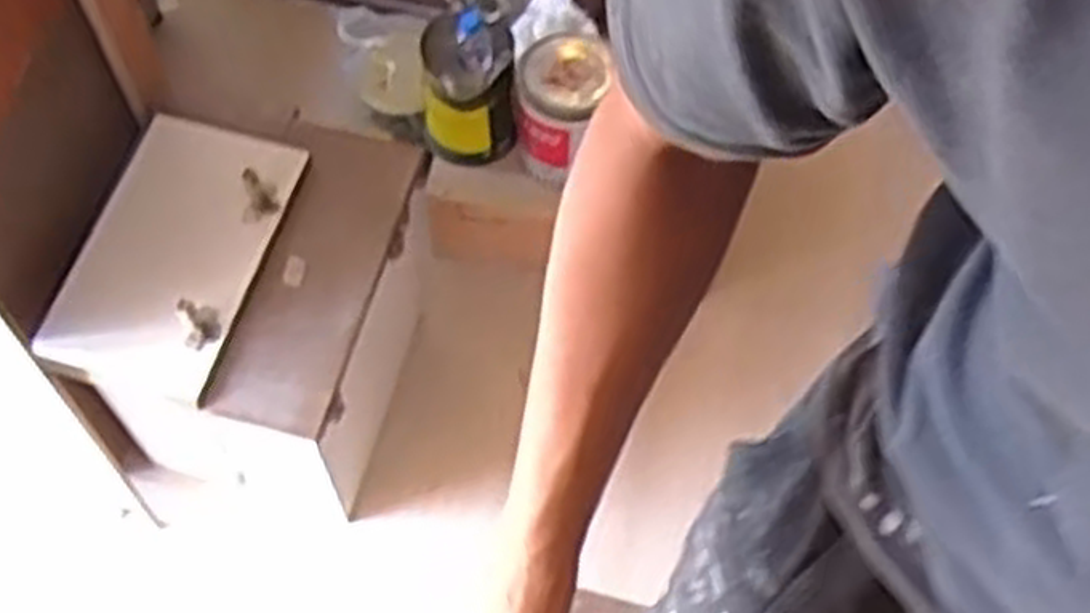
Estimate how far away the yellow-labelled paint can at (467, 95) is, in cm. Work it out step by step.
Edge pixels: (465, 7), (469, 166)
Actual span ≈ 25.0 cm
Span in the image = √((469 − 465)² + (166 − 7)²) = 159 px
Focal length ≈ 1200 px
Depth = focal length × actual span / span in the image = 1200 × 25.0 / 159 = 188.7 cm
